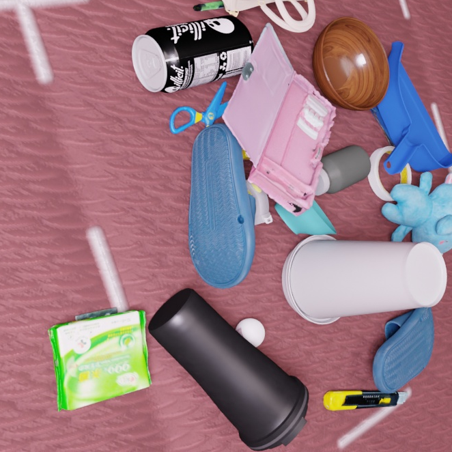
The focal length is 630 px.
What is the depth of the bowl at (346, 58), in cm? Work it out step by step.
Edges: (351, 17), (351, 109)
True size parallel to the image plane ~ 14.7 cm
Size in the image = 109 - 17 = 92 px
Distance = focal length * true size / size in the image = 630 * 14.7 / 92 = 100.7 cm
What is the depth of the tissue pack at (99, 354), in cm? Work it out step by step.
Edges: (53, 363), (148, 352)
True size parallel to the image plane ~ 10.9 cm
Size in the image = sqrt((148 - 53)**2 + (363 - 352)**2) = 96 px
Distance = focal length * true size / size in the image = 630 * 10.9 / 96 = 71.5 cm
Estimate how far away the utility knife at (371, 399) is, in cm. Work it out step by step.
Edges: (323, 401), (407, 398)
True size parallel to the image plane ~ 13.3 cm
Size in the image = sqrt((407 - 323)**2 + (401 - 398)**2) = 84 px
Distance = focal length * true size / size in the image = 630 * 13.3 / 84 = 99.8 cm
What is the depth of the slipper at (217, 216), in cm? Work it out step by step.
Edges: (221, 123), (221, 288)
True size parallel to the image plane ~ 21.3 cm
Size in the image = 288 - 123 = 165 px
Distance = focal length * true size / size in the image = 630 * 21.3 / 165 = 81.3 cm
